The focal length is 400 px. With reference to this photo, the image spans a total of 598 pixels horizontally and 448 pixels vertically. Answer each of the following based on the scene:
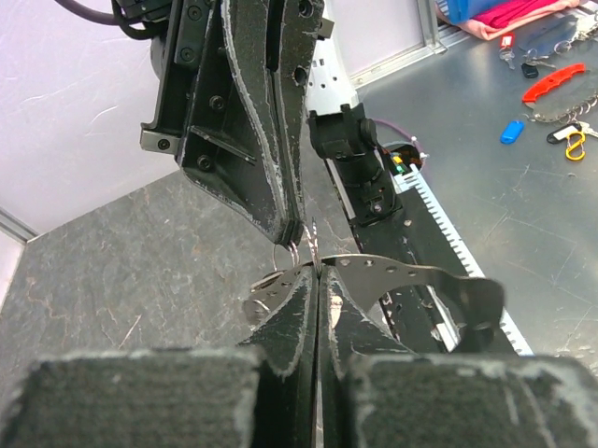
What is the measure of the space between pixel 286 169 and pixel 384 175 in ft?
1.579

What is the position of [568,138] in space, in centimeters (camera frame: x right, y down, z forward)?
(38.5, -12.2, 54.8)

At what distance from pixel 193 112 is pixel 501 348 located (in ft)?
1.304

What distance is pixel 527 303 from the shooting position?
0.440m

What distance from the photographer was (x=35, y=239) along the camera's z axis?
0.953 m

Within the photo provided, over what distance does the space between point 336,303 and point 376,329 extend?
19 millimetres

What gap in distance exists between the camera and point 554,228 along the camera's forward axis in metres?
0.481

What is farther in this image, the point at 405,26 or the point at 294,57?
the point at 405,26

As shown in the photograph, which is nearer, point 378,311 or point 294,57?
point 294,57

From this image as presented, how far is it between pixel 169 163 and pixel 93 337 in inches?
16.23

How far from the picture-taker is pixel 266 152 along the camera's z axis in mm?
164

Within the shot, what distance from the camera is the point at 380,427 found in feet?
0.098

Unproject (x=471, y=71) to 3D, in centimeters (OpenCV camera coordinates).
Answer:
(32.1, -28.4, 72.8)

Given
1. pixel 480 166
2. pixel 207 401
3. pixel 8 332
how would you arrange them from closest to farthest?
pixel 207 401, pixel 480 166, pixel 8 332

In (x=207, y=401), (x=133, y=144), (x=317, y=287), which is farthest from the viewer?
(x=133, y=144)

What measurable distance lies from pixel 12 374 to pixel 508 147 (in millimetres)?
884

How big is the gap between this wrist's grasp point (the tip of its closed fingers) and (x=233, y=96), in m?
0.101

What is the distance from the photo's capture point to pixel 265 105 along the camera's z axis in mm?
172

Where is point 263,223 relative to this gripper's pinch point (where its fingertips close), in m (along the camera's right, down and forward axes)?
(-0.022, -0.019, 0.015)

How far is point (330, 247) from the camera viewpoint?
1.982 ft

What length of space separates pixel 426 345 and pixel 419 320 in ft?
0.108

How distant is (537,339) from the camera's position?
1.358 feet

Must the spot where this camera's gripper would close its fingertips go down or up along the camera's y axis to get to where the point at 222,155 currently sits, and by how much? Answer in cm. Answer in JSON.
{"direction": "up", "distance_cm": 5.3}

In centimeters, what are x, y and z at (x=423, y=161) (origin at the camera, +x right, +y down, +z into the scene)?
(20.0, -10.0, 63.5)

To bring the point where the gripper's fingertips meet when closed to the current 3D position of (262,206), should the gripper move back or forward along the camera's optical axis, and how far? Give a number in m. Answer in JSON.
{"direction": "forward", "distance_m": 0.019}

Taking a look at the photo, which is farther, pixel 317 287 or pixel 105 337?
pixel 105 337

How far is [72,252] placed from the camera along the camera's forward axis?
2.827 ft
